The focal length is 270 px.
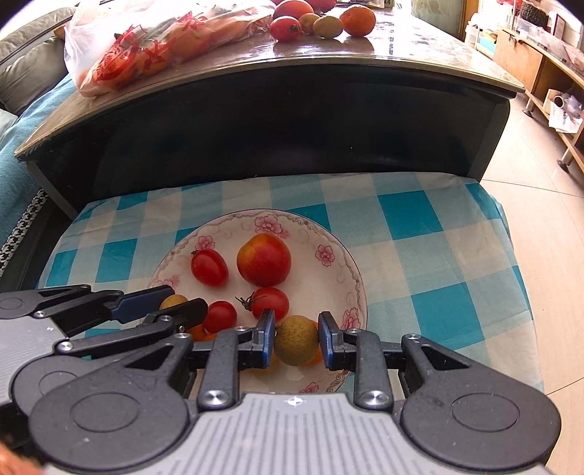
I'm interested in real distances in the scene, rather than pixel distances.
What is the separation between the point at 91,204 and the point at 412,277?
449mm

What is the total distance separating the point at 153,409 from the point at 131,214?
0.334m

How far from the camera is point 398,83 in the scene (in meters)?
0.187

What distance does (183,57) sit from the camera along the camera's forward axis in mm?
203

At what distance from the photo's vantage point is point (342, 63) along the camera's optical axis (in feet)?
0.562

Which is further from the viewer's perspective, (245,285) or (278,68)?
(245,285)

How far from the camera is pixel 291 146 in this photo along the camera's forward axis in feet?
0.871

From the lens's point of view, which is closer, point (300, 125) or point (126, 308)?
point (126, 308)

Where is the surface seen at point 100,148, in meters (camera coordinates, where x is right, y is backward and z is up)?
(-0.238, -0.252, 0.130)

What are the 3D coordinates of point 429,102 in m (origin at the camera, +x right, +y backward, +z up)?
(0.124, -0.201, 0.141)

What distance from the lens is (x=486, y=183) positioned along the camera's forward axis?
0.632 meters

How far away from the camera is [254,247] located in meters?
0.206

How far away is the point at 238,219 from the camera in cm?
24.3

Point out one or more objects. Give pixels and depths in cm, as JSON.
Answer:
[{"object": "white flower-rimmed plate", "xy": [360, 289], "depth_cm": 19.0}, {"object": "large red-and-yellow peach-like fruit", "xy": [264, 259], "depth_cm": 20.4}, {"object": "filled red-printed plastic bag", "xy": [153, 44], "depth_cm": 17.7}, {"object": "glossy dark worktop", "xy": [402, 44], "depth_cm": 18.8}]

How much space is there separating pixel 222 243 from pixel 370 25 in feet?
0.857

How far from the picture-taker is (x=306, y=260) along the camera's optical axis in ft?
0.759

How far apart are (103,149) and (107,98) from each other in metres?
0.075
